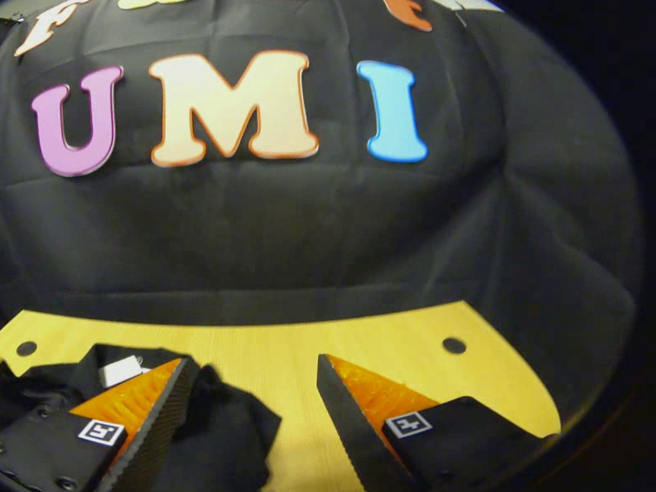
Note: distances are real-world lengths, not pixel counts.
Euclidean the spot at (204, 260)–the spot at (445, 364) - 22 inches
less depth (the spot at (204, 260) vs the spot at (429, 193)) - The spot at (204, 260)
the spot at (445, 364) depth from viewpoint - 15 inches
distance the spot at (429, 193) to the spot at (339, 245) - 12 inches
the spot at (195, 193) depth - 21 inches
